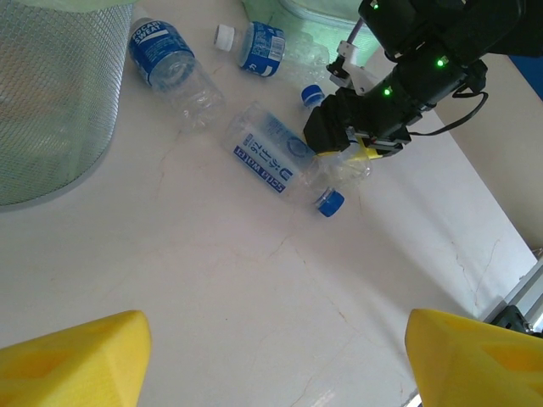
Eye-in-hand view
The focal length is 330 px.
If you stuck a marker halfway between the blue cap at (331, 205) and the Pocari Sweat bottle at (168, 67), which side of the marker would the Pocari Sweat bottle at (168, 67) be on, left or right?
left
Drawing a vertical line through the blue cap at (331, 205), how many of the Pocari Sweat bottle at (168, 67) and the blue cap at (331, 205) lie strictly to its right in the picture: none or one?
none
